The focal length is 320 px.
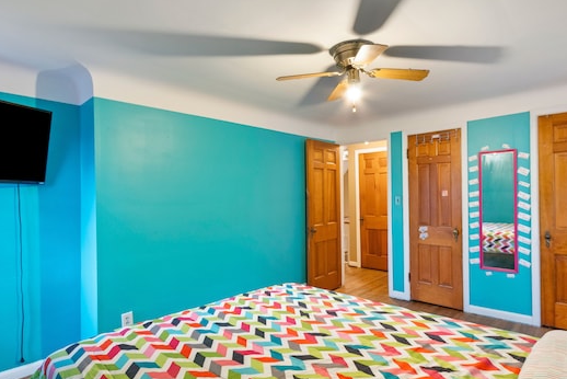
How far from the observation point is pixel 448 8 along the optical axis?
1802 mm

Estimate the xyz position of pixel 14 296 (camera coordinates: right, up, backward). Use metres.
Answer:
(-2.02, -0.81, -2.47)

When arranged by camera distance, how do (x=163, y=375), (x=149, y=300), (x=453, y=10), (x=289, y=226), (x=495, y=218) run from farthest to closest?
(x=289, y=226) → (x=495, y=218) → (x=149, y=300) → (x=453, y=10) → (x=163, y=375)

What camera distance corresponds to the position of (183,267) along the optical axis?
120 inches

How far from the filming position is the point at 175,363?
52.0 inches

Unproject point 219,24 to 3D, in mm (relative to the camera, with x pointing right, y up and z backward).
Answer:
(-375, 965, -1976)

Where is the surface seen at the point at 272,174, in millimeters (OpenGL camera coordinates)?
(-135, 171, -3916)

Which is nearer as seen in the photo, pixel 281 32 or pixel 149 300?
pixel 281 32

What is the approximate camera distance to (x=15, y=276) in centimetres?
247

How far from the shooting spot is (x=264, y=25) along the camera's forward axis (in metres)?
1.99

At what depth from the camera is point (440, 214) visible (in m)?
3.77

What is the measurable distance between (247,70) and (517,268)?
10.8 feet

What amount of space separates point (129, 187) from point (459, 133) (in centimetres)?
344

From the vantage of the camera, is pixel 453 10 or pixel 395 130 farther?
pixel 395 130

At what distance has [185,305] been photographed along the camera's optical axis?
305 cm

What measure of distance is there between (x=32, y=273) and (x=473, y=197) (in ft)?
13.8

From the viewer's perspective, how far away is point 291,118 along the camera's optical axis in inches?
163

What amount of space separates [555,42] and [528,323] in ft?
8.62

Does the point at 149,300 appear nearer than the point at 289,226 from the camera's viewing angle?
Yes

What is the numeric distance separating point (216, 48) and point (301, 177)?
2.29 meters

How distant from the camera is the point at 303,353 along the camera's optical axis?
4.48 ft

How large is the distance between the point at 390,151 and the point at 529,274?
79.9 inches

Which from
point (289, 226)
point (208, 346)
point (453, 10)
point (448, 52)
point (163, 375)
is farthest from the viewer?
point (289, 226)
